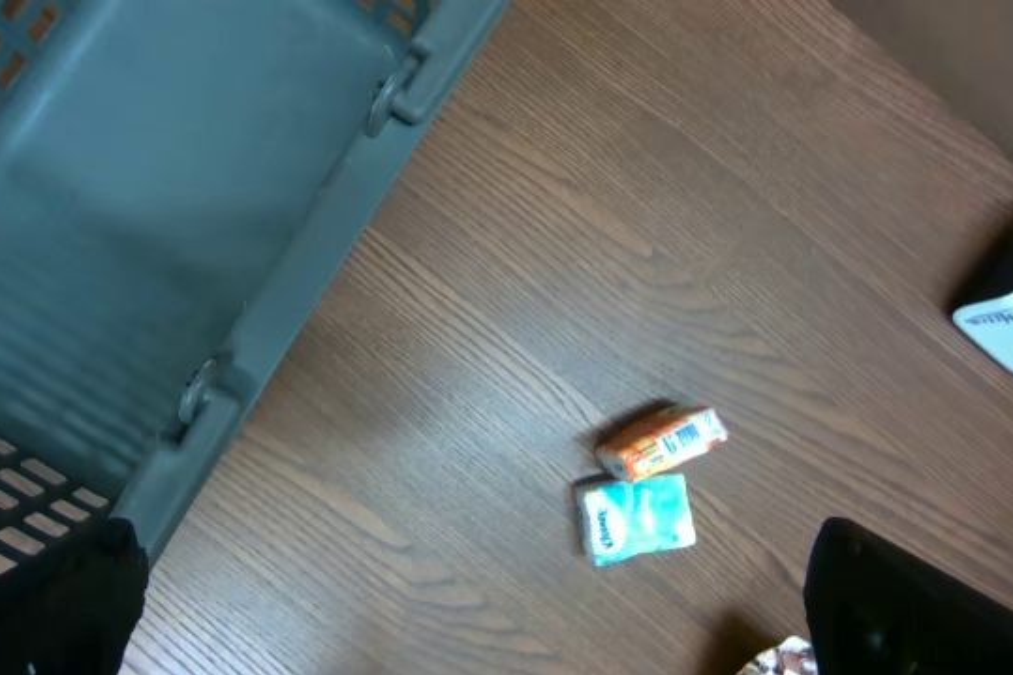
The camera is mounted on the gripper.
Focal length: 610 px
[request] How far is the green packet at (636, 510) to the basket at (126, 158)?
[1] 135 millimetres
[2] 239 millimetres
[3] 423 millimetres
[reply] 3
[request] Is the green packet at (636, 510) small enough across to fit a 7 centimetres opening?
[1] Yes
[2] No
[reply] 1
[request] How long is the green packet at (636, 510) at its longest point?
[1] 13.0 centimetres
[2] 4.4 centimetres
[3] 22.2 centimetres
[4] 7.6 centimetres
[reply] 4
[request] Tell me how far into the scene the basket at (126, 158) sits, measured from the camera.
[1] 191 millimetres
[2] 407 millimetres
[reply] 2
